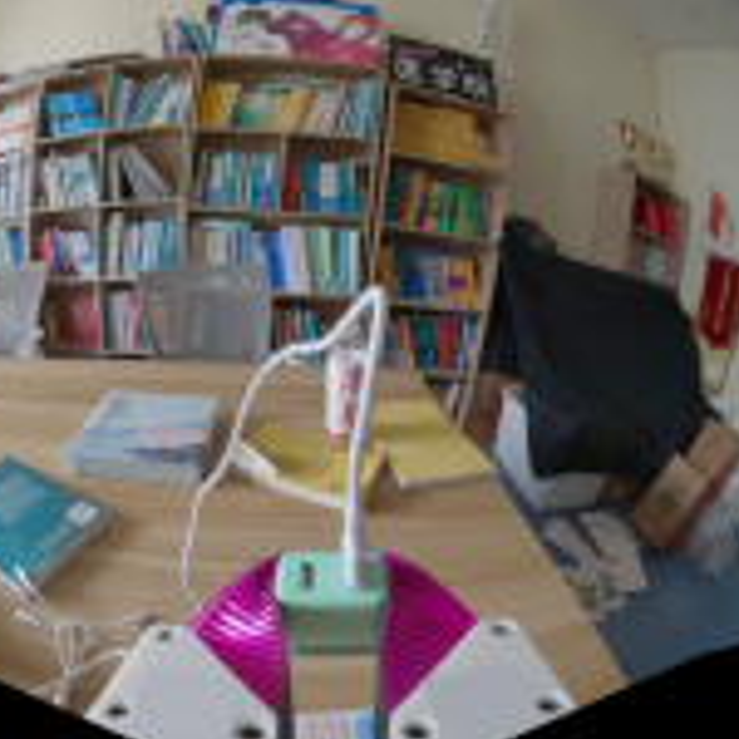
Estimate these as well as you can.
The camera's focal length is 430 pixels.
Which one's further back, the spot at pixel (293, 416) or the spot at pixel (36, 455)?
A. the spot at pixel (293, 416) B. the spot at pixel (36, 455)
A. the spot at pixel (293, 416)
the spot at pixel (66, 209) vs the spot at pixel (243, 475), which is further away
A. the spot at pixel (66, 209) B. the spot at pixel (243, 475)
A. the spot at pixel (66, 209)
If I'm looking through this camera, how far away is the spot at pixel (145, 431)?
A. 37.2 cm B. 23.9 cm C. 57.9 cm
C. 57.9 cm
